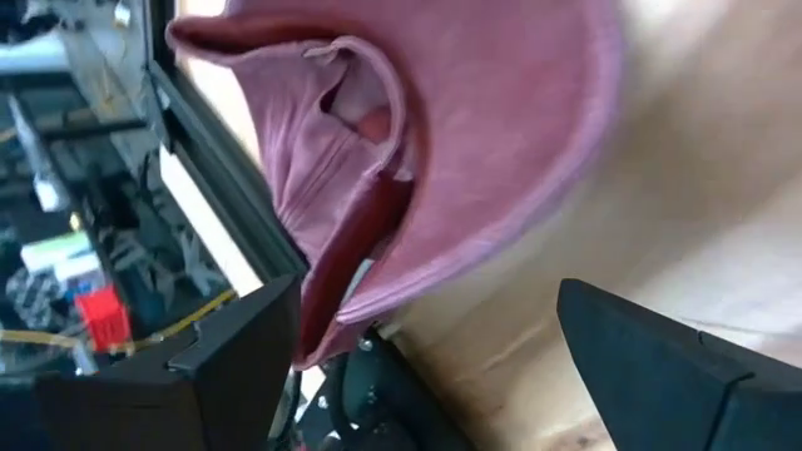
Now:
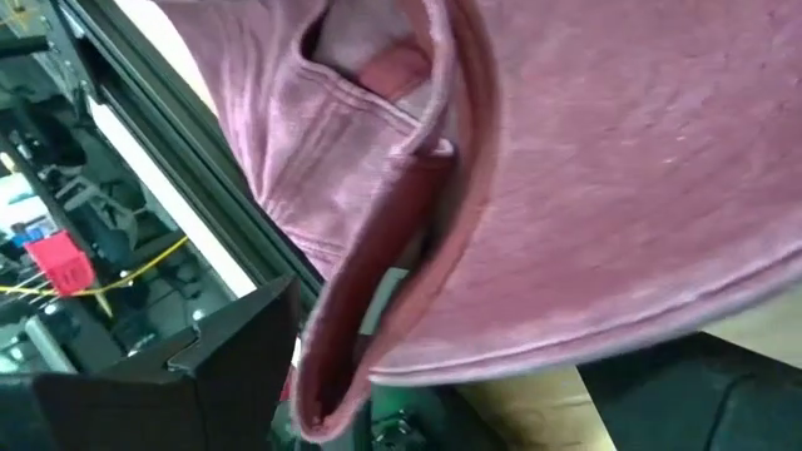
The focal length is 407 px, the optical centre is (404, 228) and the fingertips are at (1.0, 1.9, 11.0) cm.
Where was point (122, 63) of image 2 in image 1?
[195, 125]
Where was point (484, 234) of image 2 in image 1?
[415, 228]
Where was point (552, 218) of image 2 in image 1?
[447, 215]
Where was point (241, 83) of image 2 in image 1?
[279, 122]
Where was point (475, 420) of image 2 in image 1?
[430, 397]
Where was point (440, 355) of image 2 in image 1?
[378, 293]
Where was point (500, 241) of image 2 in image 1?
[422, 231]
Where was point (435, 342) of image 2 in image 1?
[377, 288]
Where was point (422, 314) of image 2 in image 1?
[374, 275]
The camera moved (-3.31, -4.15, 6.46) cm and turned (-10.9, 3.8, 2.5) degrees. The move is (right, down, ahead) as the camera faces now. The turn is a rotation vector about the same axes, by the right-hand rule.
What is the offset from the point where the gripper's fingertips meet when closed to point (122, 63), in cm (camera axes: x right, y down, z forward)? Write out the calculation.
Match in image 1: (195, 125)
Lens distortion: small, but the point shifts too little to triangulate reliably
Depth by eye ≈ 25.4 cm
Right of the camera ≈ -17.8 cm
Down from the camera ≈ -10.5 cm
From the fingertips = (right, down, depth) - fingertips = (-17.8, -10.5, 25.4) - (1.0, 1.9, 11.0) = (-18.8, -12.4, 14.4) cm
Would the fingertips close on that exact spot? no
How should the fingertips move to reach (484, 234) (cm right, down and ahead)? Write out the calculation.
Match in image 1: (415, 228)
Lens distortion: small
Corrected for the turn = (415, 228) rotated by (10.9, -3.8, -2.5) degrees = (386, 150)
Parallax in x = 386 - 484 = -98 px
Pixels from centre = 386 - 404 = -18 px
Depth = (focal length * move right - pixels from centre * move ahead) / parallax = (407 * (-3.31) - (-18) * 6.46) / (-98) = (-1347.17 - (-116.28)) / (-98) = -1230.89 / (-98) = 12.6 cm
Right of the camera = (x - centre x) * depth / focal length = (484 - 404) * 12.6 / 407 = 2.5 cm
Down from the camera = (y - centre y) * depth / focal length = (234 - 228) * 12.6 / 407 = 0.2 cm
From the fingertips = (right, down, depth) - fingertips = (2.5, 0.2, 12.6) - (1.0, 1.9, 11.0) = (1.5, -1.7, 1.6) cm
Would the fingertips close on that exact spot? no
